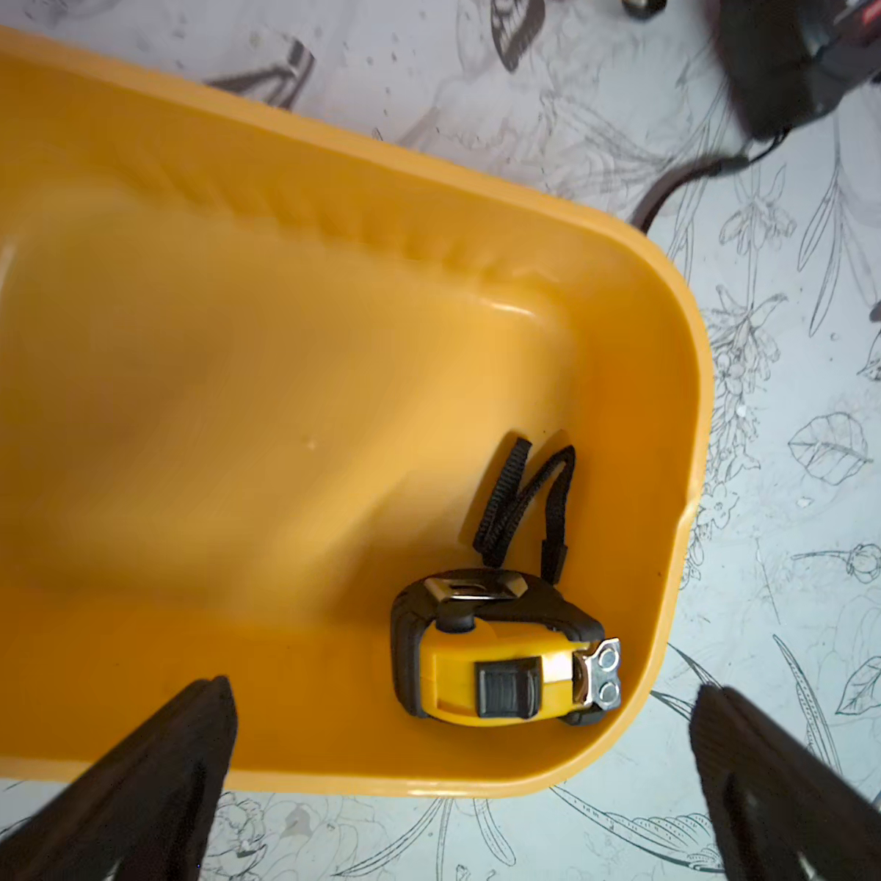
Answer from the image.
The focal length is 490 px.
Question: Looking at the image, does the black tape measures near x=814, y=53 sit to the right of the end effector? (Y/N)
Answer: Y

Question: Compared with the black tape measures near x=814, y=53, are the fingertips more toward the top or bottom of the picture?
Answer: bottom

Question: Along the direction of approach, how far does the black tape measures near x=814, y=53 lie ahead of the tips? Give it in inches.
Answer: 6.1 in

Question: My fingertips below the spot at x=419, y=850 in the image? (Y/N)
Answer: N

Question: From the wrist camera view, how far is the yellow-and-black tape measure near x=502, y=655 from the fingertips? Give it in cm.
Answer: 5.3 cm

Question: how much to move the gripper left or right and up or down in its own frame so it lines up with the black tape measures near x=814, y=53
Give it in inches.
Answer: right 4.9 in, up 4.8 in

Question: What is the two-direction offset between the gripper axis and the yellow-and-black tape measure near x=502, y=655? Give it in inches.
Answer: right 0.4 in, down 1.3 in

